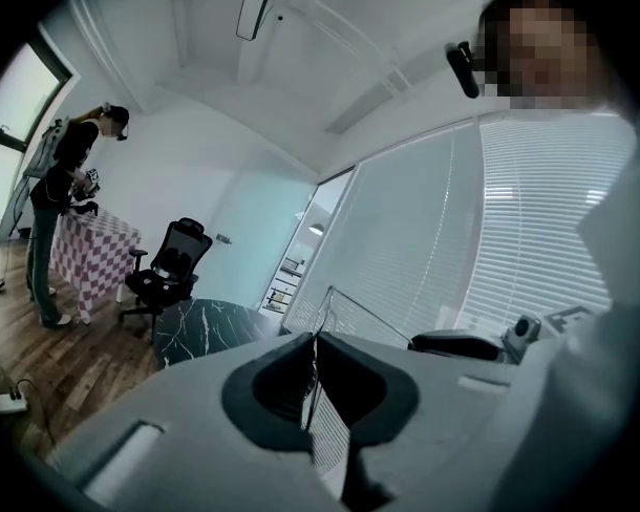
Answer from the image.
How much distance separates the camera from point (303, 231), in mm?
about 2412 mm
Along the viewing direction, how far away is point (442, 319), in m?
about 0.486 m
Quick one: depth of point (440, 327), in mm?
about 479 mm
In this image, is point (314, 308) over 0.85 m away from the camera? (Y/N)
Y
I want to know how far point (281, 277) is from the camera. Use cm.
about 236.5 cm
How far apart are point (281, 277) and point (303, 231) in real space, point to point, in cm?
about 78.7 cm
